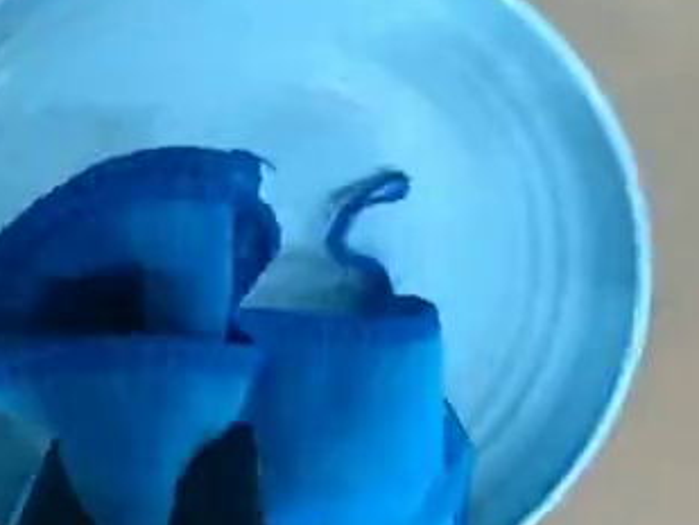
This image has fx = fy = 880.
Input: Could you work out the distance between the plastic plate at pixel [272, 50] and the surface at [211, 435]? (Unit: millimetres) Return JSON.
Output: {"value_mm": 112}
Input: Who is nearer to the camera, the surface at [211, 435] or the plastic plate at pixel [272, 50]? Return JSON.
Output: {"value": "surface at [211, 435]"}
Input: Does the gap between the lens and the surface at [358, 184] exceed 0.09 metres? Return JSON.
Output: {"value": true}
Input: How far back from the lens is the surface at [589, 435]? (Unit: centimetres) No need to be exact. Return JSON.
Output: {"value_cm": 24}
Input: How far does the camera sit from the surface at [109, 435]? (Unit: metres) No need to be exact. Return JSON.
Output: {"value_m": 0.12}
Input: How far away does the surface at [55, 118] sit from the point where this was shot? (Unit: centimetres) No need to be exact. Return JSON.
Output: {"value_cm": 21}
